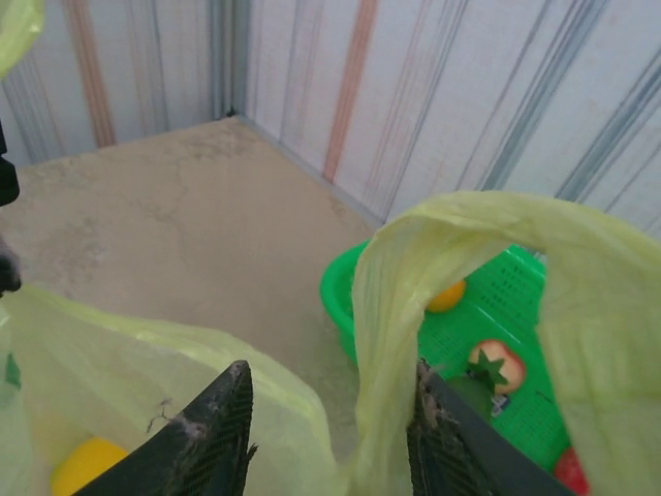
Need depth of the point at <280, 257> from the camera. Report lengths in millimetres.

561 millimetres.

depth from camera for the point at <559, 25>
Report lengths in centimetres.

40.6 centimetres.

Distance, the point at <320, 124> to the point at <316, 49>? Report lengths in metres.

0.120 metres.

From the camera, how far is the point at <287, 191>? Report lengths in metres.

0.671 metres.

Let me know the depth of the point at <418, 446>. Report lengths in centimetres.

8.1 centimetres.

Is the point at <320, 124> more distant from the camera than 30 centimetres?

Yes.

